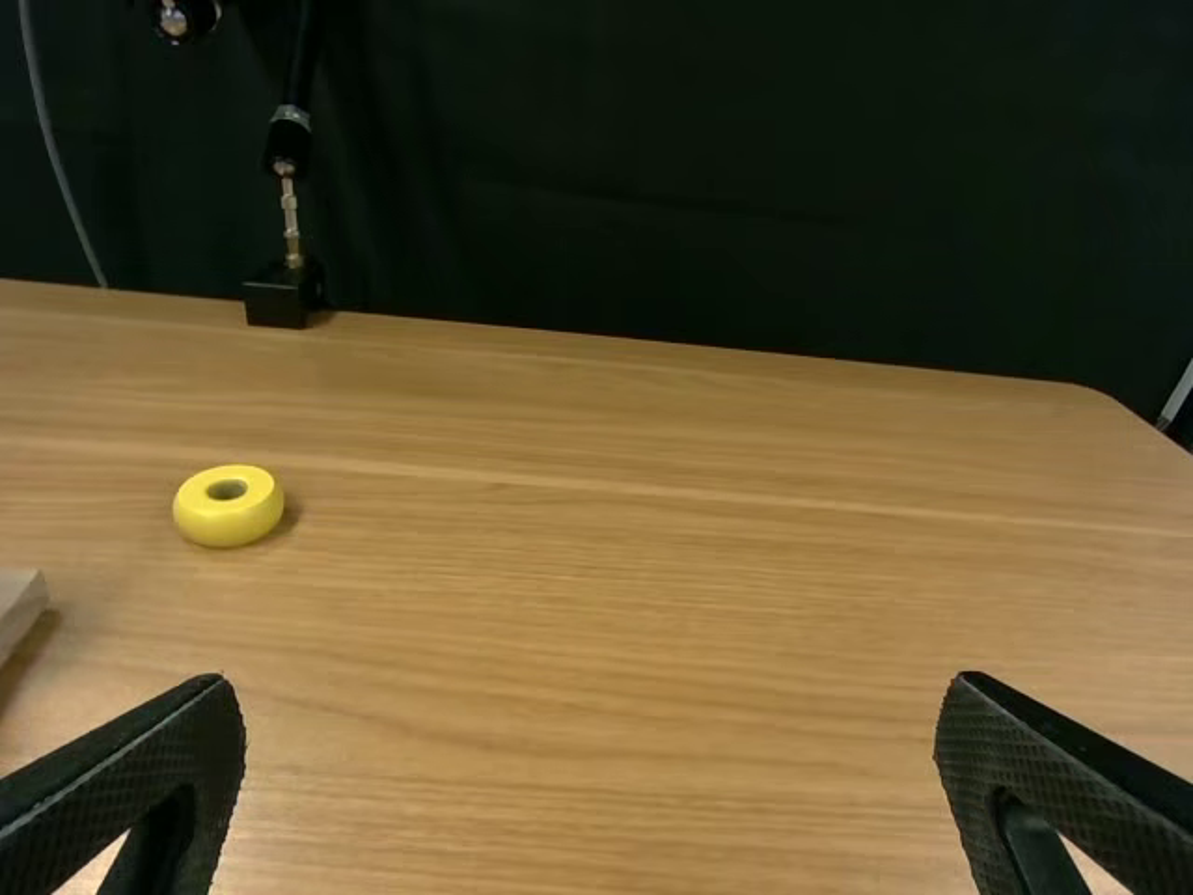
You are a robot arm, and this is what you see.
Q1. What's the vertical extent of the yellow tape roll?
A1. 2.1 cm.

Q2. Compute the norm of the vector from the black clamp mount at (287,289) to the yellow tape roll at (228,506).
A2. 27.5 cm.

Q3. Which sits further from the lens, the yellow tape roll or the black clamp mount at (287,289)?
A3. The black clamp mount.

